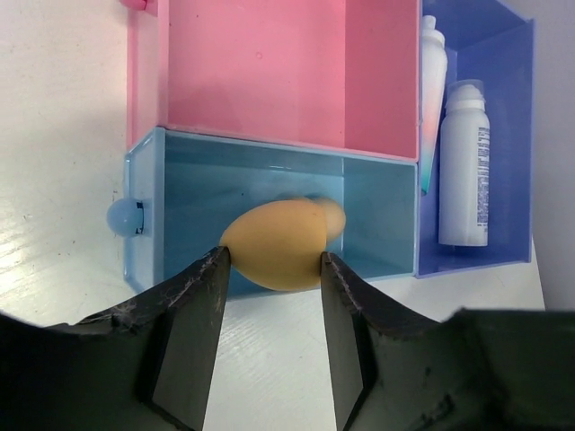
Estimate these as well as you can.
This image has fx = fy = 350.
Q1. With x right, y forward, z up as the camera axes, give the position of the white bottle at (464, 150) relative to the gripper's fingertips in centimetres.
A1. 17.1, 17.9, 8.1

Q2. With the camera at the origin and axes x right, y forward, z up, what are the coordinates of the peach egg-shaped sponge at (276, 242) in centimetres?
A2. -0.5, 15.1, -1.0

